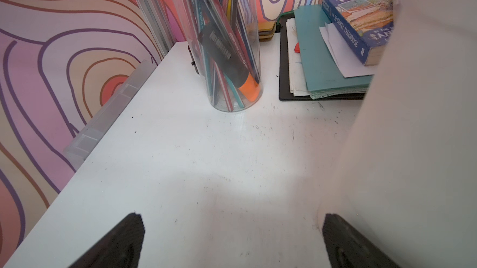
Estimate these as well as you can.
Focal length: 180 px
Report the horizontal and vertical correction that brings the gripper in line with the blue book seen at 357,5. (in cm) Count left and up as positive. -18.2, 11.2
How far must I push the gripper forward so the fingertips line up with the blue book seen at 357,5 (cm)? 26.0
